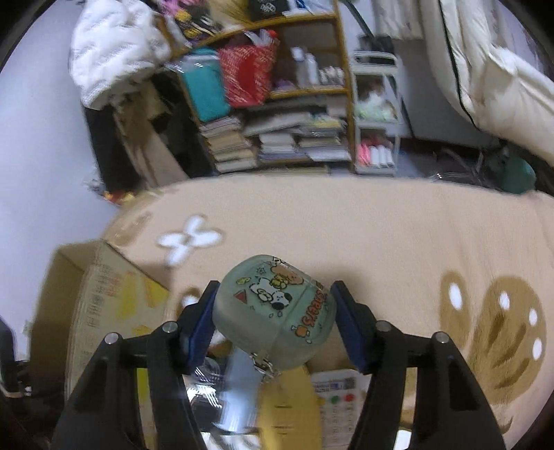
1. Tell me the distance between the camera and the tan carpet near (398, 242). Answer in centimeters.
21.4
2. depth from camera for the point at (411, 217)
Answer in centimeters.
23.2
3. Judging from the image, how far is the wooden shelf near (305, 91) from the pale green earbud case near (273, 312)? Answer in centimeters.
85.4
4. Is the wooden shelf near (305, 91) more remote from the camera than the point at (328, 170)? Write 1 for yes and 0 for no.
0
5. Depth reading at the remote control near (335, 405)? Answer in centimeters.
11.7
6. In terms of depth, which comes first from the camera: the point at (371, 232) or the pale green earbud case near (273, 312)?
pale green earbud case near (273, 312)
